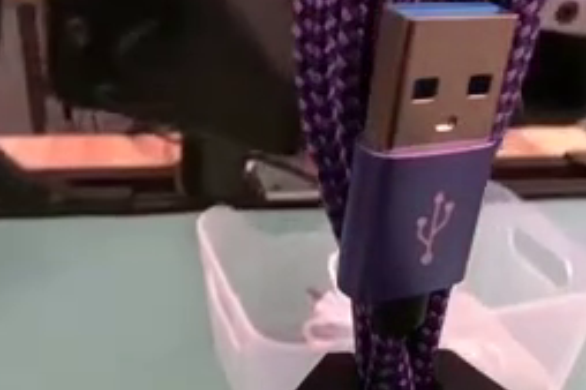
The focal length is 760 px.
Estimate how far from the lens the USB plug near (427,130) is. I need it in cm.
Around 8 centimetres

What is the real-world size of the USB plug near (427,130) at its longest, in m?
Around 0.03 metres

